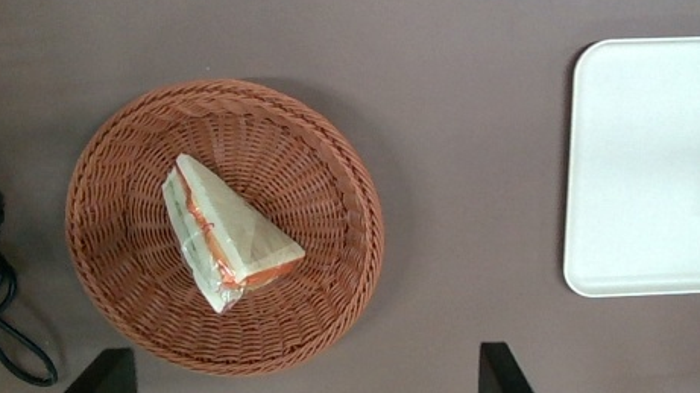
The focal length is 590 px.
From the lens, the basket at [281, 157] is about 0.56 meters away.
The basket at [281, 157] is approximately 0.29 meters in width.
